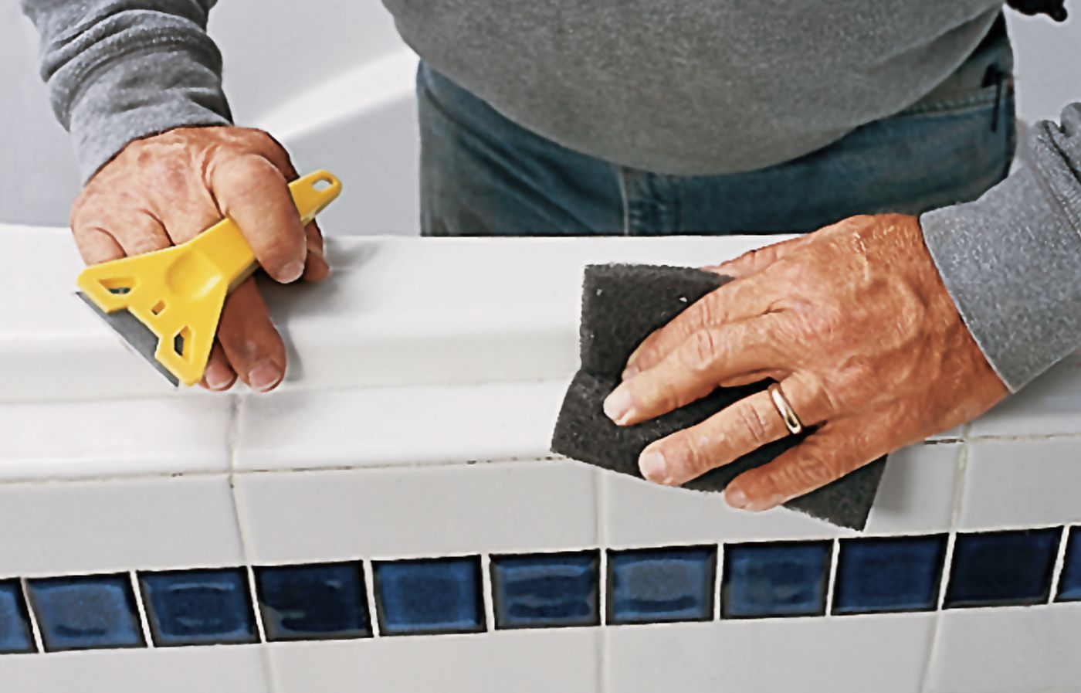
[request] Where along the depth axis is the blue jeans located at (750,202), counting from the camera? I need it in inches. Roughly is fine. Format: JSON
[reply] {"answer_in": 45}
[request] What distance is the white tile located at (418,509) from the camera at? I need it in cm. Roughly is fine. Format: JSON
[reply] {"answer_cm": 87}
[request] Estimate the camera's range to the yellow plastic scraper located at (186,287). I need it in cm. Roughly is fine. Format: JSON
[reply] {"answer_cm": 86}
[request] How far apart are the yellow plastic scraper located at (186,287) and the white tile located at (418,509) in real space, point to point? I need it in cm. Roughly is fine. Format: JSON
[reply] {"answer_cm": 14}
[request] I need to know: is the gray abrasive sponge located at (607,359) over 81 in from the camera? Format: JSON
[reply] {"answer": false}
